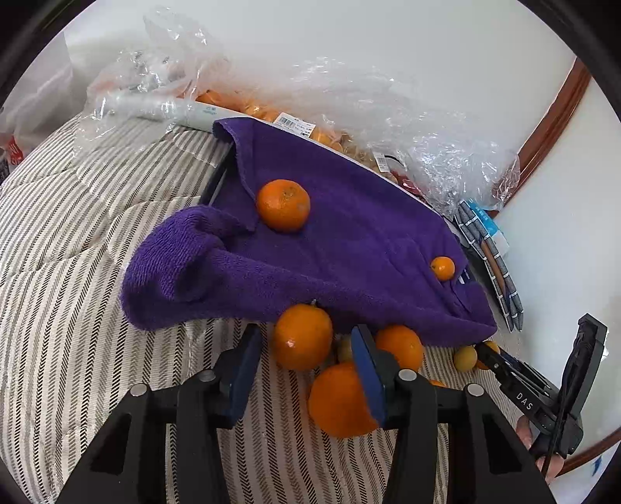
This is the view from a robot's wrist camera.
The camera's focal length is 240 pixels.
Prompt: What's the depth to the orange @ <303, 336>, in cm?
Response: 11.3 centimeters.

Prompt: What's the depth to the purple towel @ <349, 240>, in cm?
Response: 21.8 centimeters.

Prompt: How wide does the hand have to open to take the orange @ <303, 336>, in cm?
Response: 3.2 centimeters.

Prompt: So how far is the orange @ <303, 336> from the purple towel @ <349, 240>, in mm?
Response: 128 millimeters.

